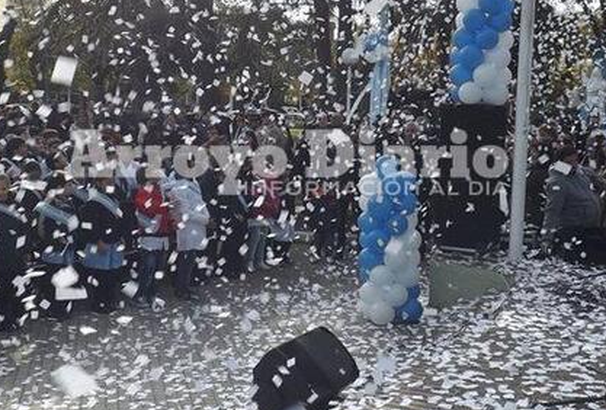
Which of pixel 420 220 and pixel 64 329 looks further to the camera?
pixel 420 220

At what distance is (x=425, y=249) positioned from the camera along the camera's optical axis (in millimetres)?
12306

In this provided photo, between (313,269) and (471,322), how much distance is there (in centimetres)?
431

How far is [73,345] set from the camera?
821 centimetres

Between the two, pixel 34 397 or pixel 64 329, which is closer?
pixel 34 397

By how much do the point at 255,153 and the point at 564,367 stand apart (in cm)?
649

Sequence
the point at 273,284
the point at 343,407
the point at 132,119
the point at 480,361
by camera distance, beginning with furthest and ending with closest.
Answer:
the point at 132,119 → the point at 273,284 → the point at 480,361 → the point at 343,407

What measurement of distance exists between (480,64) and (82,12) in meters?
12.0

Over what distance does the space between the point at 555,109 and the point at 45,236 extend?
19.4m

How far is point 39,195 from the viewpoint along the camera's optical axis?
929cm

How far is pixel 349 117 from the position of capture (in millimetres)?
19248

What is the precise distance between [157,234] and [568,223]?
196 inches

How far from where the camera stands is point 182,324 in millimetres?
8970

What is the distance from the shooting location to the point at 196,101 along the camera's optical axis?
74.1ft

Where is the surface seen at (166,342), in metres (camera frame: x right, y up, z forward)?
(-1.29, -1.30, 8.30)

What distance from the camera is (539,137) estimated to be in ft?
44.6

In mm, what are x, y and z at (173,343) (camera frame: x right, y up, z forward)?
(-1216, -1300, 8239)

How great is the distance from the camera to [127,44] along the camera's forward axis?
20.7 metres

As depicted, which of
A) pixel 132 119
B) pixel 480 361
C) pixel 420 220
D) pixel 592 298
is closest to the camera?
pixel 480 361

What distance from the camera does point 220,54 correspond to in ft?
70.4

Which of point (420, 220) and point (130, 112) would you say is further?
point (130, 112)

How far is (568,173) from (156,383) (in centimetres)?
591

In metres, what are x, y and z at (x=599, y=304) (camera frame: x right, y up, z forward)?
(2.72, -0.91, 8.12)
